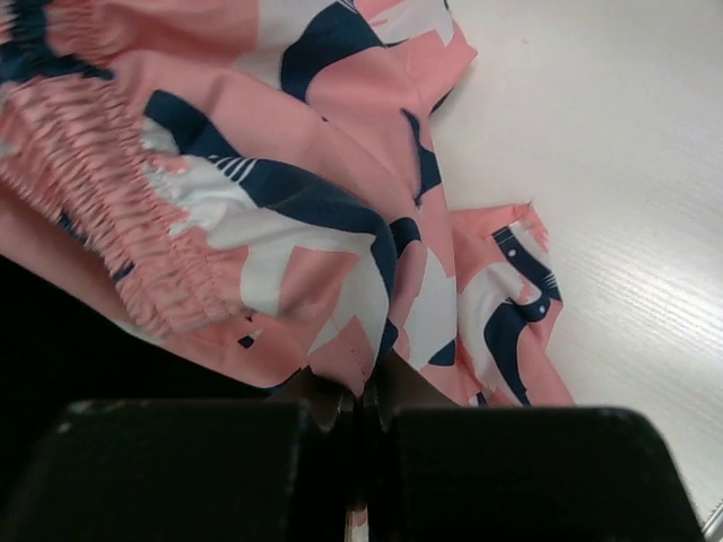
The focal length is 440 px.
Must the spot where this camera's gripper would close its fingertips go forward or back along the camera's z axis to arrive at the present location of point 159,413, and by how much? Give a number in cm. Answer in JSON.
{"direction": "back", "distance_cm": 11.6}

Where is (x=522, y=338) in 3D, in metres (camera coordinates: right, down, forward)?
(0.097, 0.042, 0.265)

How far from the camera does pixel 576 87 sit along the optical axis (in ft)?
0.979

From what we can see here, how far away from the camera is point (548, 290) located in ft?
0.908

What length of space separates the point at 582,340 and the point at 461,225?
10.6 centimetres

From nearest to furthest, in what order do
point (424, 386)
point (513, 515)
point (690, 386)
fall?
1. point (513, 515)
2. point (424, 386)
3. point (690, 386)

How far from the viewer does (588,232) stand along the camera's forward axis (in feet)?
0.918

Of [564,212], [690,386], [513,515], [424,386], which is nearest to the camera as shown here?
[513,515]

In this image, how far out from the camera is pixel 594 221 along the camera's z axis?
279mm

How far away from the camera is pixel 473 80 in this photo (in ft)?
1.067

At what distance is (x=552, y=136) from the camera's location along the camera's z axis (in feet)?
0.979

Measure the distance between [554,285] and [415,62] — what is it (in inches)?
6.93

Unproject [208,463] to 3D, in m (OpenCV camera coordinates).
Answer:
(-0.011, 0.014, 0.031)

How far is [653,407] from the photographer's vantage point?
25.0cm

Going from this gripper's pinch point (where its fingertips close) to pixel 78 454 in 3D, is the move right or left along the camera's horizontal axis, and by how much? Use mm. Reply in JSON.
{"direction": "left", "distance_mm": 19}

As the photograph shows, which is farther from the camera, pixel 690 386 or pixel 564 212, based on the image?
pixel 564 212

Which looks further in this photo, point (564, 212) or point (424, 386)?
point (564, 212)

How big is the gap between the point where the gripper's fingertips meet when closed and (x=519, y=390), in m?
0.153

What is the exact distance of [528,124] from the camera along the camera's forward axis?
0.305m

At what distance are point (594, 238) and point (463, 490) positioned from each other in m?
0.287

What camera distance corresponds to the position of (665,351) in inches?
9.98

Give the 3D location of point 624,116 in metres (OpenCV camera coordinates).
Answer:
(0.172, -0.100, 0.285)

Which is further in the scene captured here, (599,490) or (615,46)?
(615,46)

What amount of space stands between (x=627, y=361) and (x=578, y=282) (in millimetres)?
54

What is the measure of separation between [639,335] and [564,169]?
0.116 metres

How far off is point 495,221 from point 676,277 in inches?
4.38

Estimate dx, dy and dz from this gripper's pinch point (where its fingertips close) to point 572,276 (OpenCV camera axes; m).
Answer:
(0.136, -0.014, 0.129)
